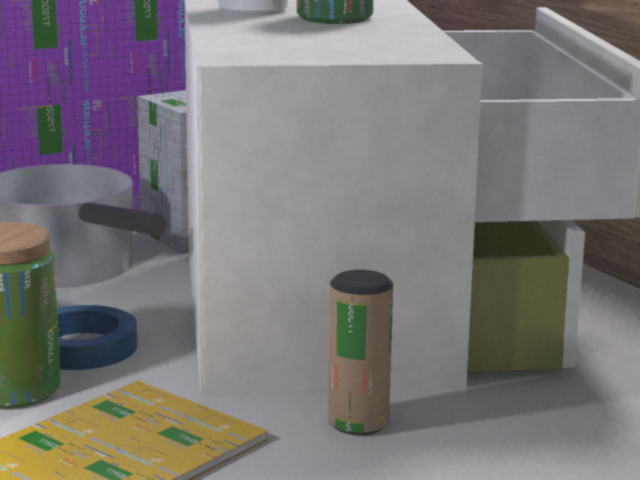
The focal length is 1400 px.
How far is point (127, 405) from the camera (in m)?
1.221
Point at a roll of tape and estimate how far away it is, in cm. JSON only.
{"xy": [98, 348], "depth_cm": 131.5}
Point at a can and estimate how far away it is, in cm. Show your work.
Pixel: (360, 351)
Edges: (357, 435), (362, 270)
Apparent size = √((362 - 357)² + (435 - 270)²) = 165 px
Real size ≈ 14.0 cm
Distance = focal length × real size / apparent size = 1400 × 14.0 / 165 = 118.8 cm
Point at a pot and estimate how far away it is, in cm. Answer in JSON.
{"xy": [82, 222], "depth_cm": 151.0}
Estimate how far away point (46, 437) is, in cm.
116.0
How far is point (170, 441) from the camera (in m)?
1.156
